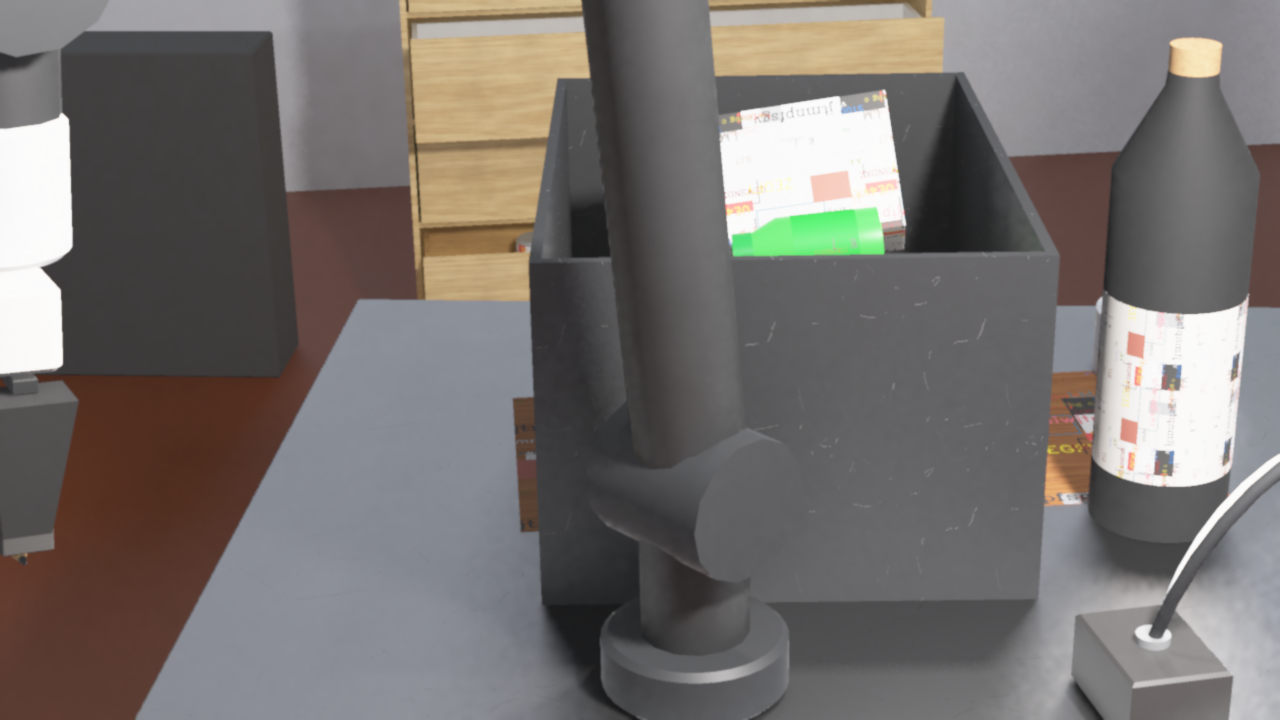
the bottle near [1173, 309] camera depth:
4.2 feet
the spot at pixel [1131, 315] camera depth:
4.3 feet
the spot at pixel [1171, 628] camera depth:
3.8 feet
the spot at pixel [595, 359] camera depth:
4.0 feet
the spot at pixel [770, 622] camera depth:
3.9 feet
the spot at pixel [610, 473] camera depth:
3.8 feet
